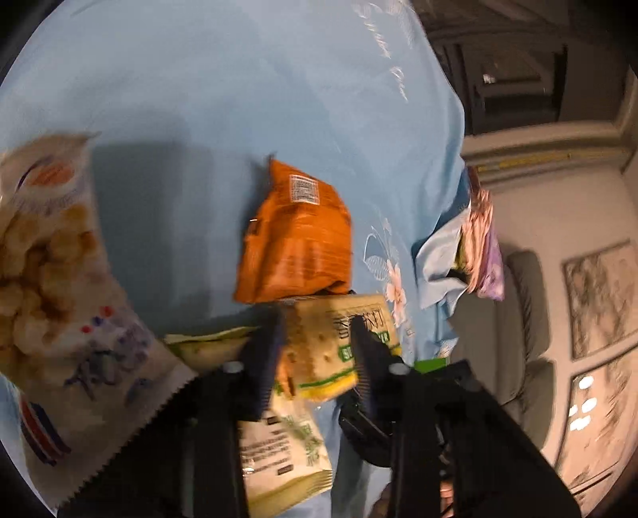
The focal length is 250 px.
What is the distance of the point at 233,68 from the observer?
124 millimetres

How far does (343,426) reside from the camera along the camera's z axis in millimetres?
170

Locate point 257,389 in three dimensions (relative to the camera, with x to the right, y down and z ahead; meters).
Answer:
(-0.020, 0.042, 0.070)

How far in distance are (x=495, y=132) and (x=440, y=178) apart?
1085 mm

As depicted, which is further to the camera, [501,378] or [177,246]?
[501,378]

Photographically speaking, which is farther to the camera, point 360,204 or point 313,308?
point 360,204

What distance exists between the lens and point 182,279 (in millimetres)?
99

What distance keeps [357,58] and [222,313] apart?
1.000ft

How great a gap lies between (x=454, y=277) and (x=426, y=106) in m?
0.579

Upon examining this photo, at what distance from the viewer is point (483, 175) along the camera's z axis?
1047 mm

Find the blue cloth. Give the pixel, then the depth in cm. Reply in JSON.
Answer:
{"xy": [239, 100], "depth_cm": 13.0}

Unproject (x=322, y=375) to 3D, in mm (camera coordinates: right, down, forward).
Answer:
(1, 56, 110)

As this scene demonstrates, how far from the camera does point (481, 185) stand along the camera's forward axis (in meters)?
1.098

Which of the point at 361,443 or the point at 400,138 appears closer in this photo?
the point at 361,443

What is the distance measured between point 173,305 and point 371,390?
87 mm

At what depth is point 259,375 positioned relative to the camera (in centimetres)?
7.5

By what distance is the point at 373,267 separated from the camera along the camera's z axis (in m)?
0.295

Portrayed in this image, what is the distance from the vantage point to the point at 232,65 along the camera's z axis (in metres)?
0.123
